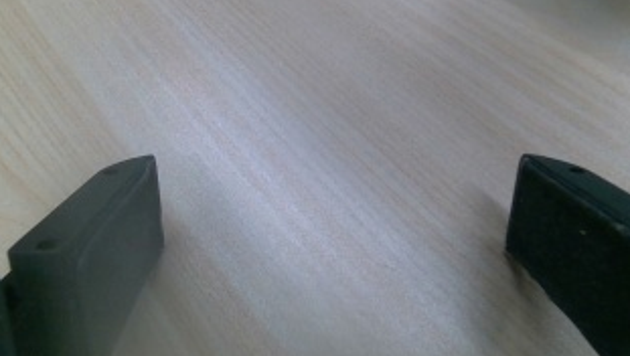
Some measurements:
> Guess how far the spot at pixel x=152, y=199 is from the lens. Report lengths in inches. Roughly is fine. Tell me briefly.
The distance from the camera to the spot at pixel x=152, y=199 is 3 inches.
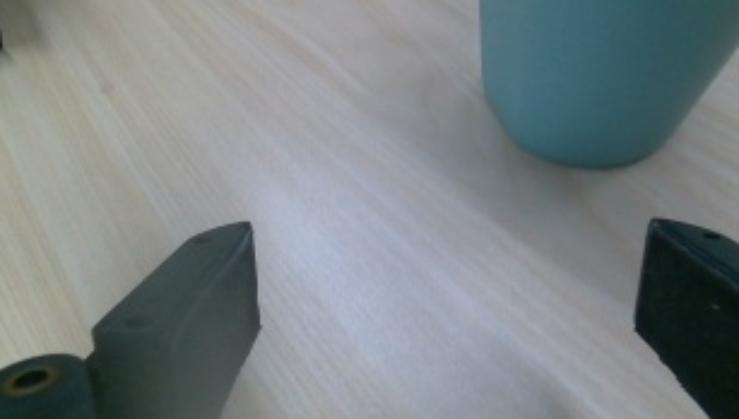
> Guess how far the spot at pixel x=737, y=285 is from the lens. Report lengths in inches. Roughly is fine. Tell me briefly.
The distance from the camera to the spot at pixel x=737, y=285 is 3 inches.
